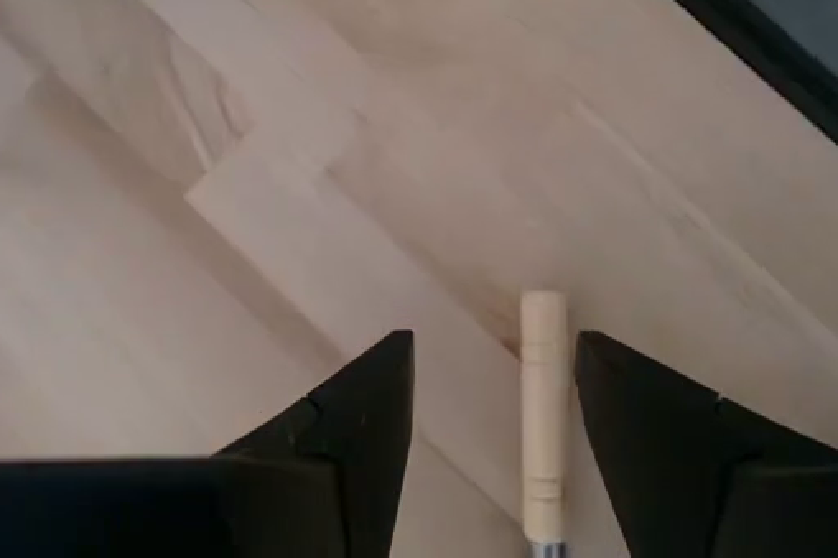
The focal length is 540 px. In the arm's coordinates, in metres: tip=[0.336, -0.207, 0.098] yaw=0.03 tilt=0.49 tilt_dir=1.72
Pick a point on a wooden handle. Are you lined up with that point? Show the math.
Wooden handle: at (542, 308)
Where the gripper would land: (494, 350)
Error right in the picture ≈ 0.017 m
Error up in the picture ≈ 0.015 m
Picture right, in the arm's axes = (cos(yaw), sin(yaw)) = (cos(0.03), sin(0.03)) = (1.000, 0.030)
Picture up, in the arm's axes = (-sin(yaw), cos(yaw)) = (-0.030, 1.000)
Move = error right × picture right + error up × picture up = 0.017 × (1.000, 0.030) + 0.015 × (-0.030, 1.000) = (0.017, 0.016) m
New position = tip + move = (0.336, -0.207) + (0.017, 0.016) = (0.353, -0.191) m
Distance to move = √(0.017² + 0.016²) = 0.023 m
Lined up (within 0.02 m)? 0.023 ≥ 0.02, so no
